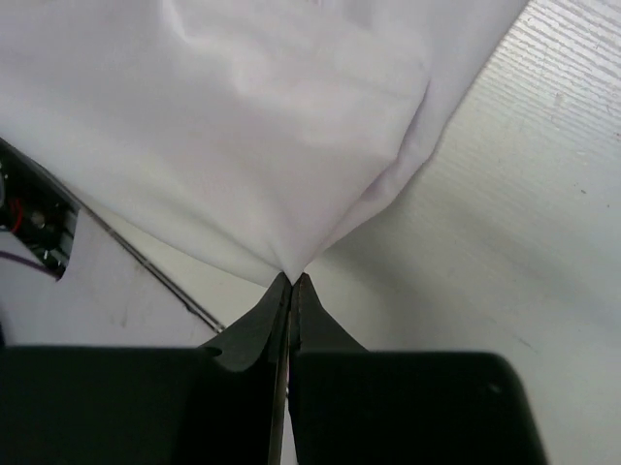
The distance of the surface at x=345, y=255 from the surface at x=27, y=19 is about 28.2 centimetres.
The surface at x=457, y=20 has a depth from the camera of 20.4 centimetres.
The estimated depth of the surface at x=560, y=157 from the camera is 20.0 centimetres.
From where the picture was taken, the surface at x=345, y=255 is about 27.0 centimetres away.
The surface at x=351, y=359 and the surface at x=355, y=19 are 23.6 centimetres apart.
The distance from the surface at x=560, y=157 to the surface at x=332, y=215 is 12.6 centimetres.
